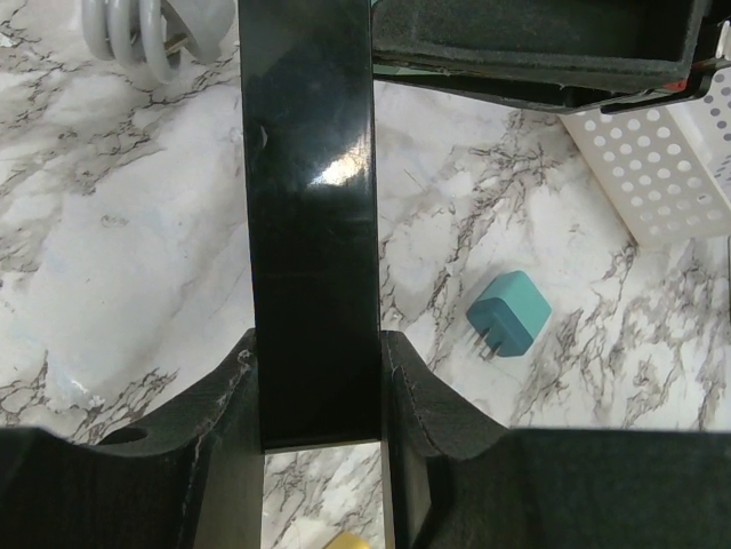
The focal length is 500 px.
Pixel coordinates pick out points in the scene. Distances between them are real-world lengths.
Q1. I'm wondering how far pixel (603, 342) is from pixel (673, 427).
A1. 0.107 meters

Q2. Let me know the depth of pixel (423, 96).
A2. 0.359 meters

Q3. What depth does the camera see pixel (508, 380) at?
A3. 0.348 meters

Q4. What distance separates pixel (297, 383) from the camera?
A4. 0.121 meters

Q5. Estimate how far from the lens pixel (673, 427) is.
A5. 0.424 meters

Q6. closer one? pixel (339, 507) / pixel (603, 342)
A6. pixel (339, 507)

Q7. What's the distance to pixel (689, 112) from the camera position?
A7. 0.518 meters

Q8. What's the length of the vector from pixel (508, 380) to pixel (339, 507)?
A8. 0.147 meters

